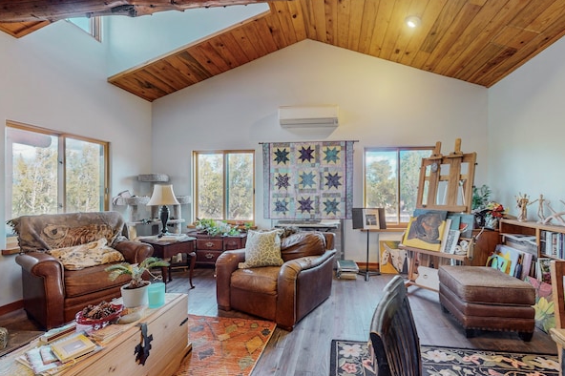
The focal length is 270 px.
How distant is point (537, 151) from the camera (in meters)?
3.03

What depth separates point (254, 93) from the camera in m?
4.68

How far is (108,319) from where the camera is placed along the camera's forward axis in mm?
1554

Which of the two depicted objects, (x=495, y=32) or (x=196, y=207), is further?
(x=196, y=207)

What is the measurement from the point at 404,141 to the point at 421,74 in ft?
3.54

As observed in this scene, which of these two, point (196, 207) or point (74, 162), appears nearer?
point (74, 162)

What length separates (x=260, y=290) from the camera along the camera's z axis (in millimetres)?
2570

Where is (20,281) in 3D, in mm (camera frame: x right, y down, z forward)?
(-2876, 1026, 2968)

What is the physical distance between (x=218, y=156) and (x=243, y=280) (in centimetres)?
276

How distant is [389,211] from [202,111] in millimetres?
3677

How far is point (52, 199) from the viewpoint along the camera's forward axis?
340cm

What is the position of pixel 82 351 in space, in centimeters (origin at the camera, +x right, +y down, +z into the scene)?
(-97, 80, 130)

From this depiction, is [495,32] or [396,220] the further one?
[396,220]

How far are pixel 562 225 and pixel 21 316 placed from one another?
547 cm

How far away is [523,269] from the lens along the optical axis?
2.71 m

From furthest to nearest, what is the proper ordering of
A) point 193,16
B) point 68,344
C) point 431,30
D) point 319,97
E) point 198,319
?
point 319,97
point 193,16
point 431,30
point 198,319
point 68,344

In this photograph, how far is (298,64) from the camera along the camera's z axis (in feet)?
15.0

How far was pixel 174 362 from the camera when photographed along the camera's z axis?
1.85m

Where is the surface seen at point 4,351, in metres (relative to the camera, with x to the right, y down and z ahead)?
(-2.16, 1.27, 2.09)

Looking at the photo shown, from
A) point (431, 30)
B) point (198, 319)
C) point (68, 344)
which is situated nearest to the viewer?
point (68, 344)

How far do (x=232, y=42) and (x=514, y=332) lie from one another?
15.6ft

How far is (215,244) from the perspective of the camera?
13.8ft

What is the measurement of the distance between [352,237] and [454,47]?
9.73ft
